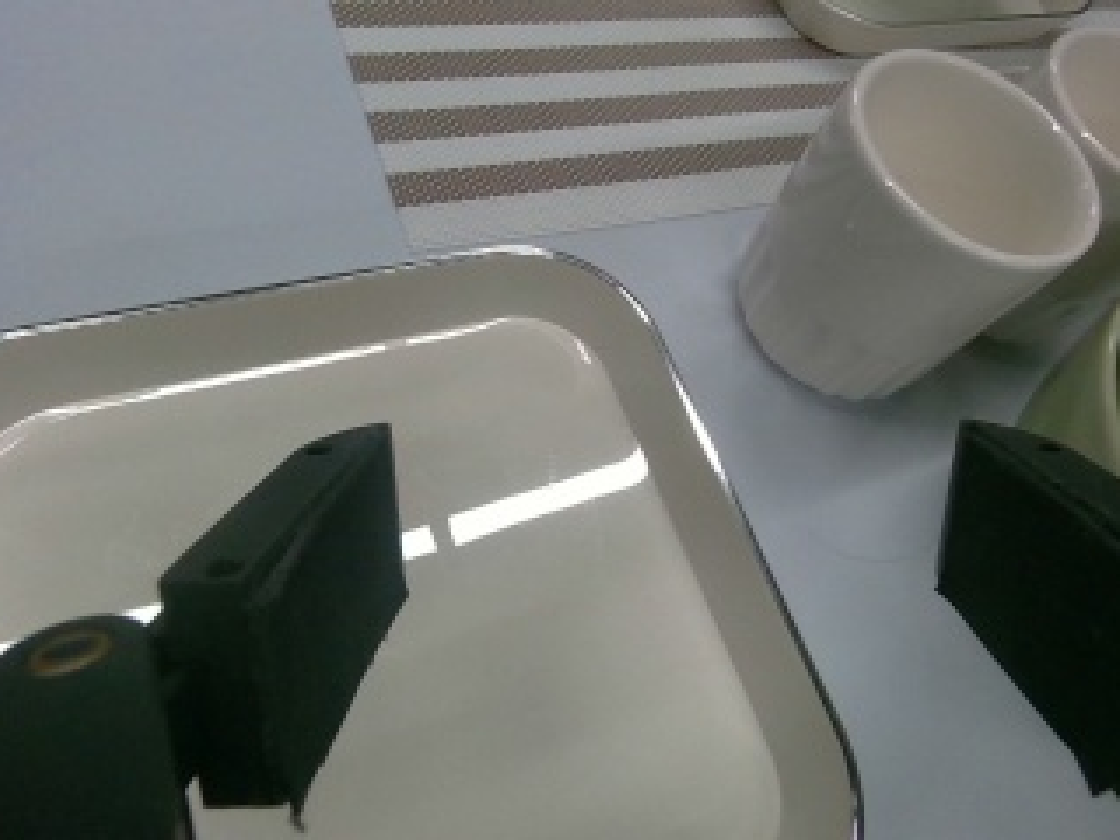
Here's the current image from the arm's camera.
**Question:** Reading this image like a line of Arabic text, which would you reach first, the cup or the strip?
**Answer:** the cup

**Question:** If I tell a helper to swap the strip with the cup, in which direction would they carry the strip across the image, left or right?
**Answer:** right

